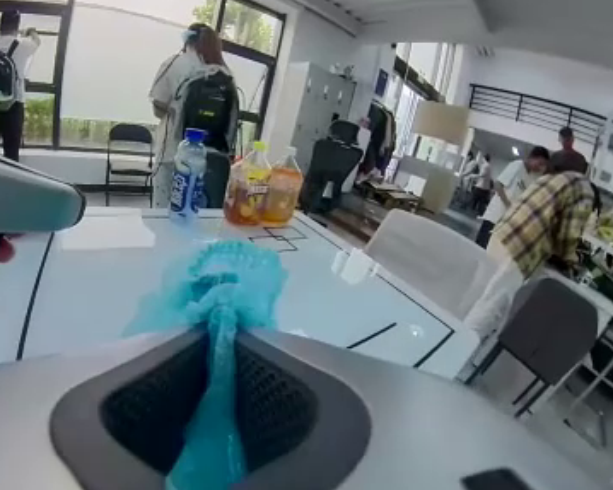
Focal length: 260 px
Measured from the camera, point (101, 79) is 174 cm away.
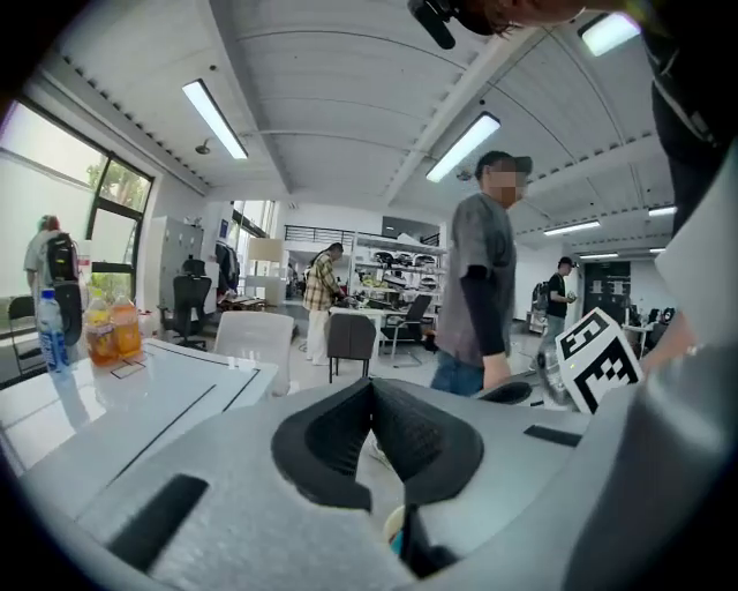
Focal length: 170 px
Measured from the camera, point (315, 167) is 243 cm away.
